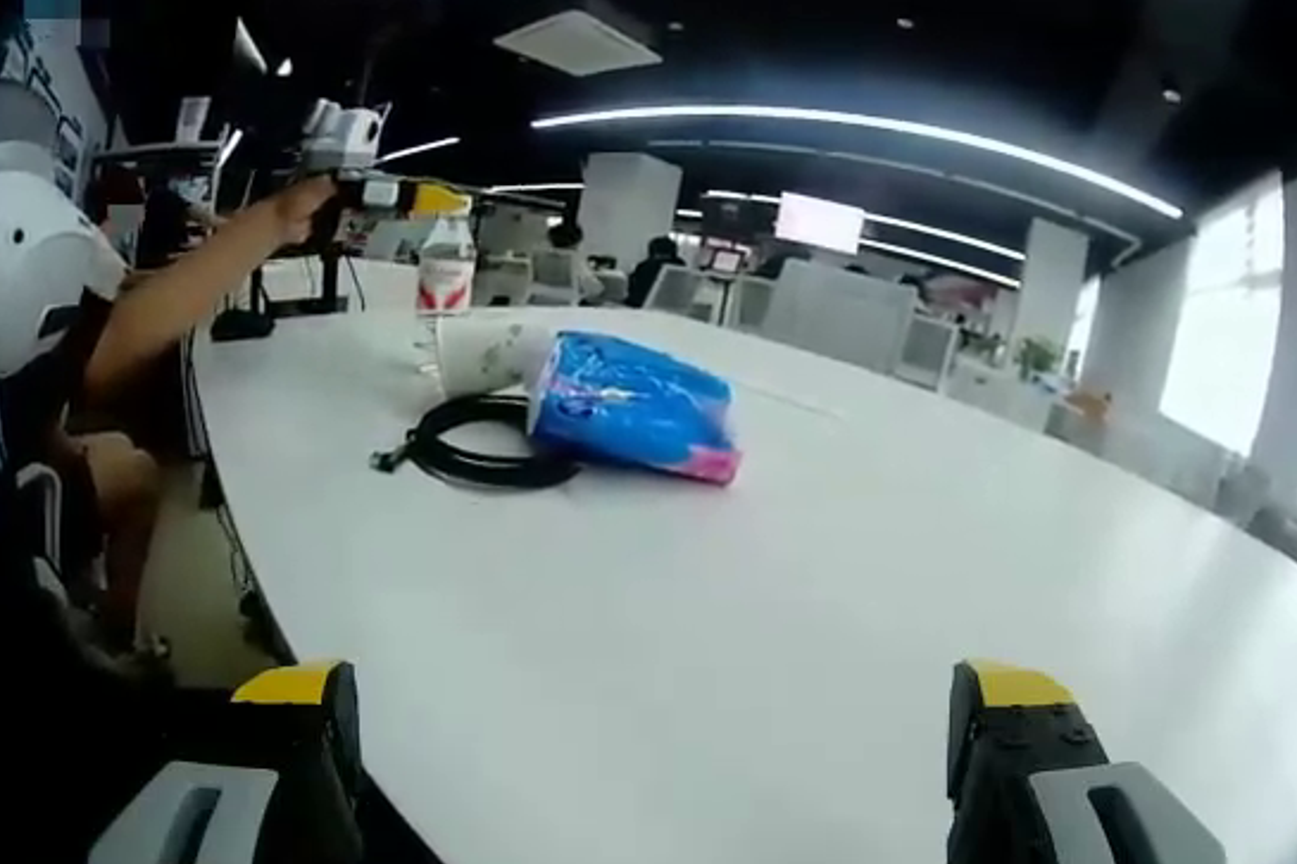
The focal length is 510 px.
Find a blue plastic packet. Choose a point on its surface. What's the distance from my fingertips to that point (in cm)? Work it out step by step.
Where the fingertips would meet: pixel (682, 654), depth ≈ 12.8 cm
Blue plastic packet: pixel (615, 401), depth ≈ 31.4 cm
Ahead = object depth - fingertip depth = 31.4 - 12.8 = 18.6 cm
Right of the fingertips ≈ -2.7 cm
Down from the fingertips ≈ -8.6 cm
Straight-line distance = sqrt(ahead^2 + right^2 + down^2) = sqrt(18.6^2 + (-2.7)^2 + (-8.6)^2) = 20.7 cm
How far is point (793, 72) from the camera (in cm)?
311.4
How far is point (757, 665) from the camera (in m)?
0.182
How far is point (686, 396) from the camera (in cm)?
33.4
